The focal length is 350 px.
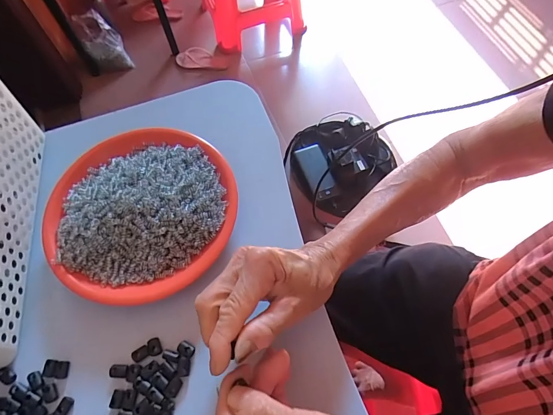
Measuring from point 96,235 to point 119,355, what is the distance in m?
0.114

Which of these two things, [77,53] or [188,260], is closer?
[188,260]

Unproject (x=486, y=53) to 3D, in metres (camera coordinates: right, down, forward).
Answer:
(0.905, -0.661, 1.520)

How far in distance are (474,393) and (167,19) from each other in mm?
1958

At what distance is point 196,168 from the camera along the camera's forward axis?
1.236 feet

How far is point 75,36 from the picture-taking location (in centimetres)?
154.1

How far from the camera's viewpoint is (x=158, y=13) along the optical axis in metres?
1.726

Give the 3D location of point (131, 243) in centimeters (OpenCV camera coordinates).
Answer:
(-14.3, 3.6, 34.9)

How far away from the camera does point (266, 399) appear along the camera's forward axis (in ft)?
0.746

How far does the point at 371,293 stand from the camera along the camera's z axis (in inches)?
18.92

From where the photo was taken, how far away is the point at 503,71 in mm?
1483

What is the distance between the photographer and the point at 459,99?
2.430m

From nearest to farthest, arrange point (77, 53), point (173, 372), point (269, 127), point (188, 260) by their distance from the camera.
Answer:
1. point (173, 372)
2. point (188, 260)
3. point (269, 127)
4. point (77, 53)

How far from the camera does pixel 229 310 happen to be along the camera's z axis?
0.807 feet

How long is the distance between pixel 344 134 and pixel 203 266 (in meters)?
0.619

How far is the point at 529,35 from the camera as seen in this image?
147.0 centimetres

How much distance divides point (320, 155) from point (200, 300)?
2.168ft

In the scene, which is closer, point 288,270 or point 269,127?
point 288,270

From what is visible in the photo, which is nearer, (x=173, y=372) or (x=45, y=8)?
(x=173, y=372)

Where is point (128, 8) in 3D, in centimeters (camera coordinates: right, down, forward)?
(-73.7, -99.3, 176.2)

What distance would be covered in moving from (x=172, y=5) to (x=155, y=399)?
1.907 m

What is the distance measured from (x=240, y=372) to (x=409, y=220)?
22.8 centimetres

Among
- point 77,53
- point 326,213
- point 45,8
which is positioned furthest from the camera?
point 77,53
